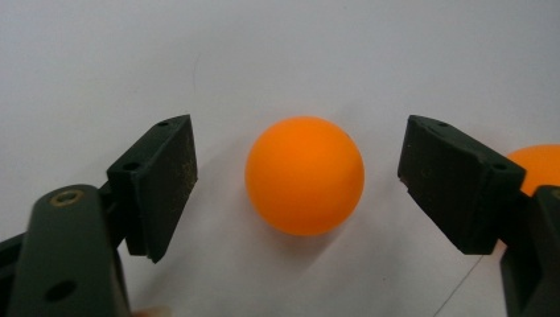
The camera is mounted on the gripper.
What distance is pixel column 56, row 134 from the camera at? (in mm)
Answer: About 115mm.
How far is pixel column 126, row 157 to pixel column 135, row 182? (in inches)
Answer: About 0.4in.
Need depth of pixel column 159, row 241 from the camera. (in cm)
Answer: About 7.1cm.
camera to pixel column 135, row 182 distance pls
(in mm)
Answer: About 63mm.
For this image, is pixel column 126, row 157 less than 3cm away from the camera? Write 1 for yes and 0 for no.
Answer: 0
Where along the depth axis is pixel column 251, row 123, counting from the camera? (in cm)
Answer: About 12.5cm.
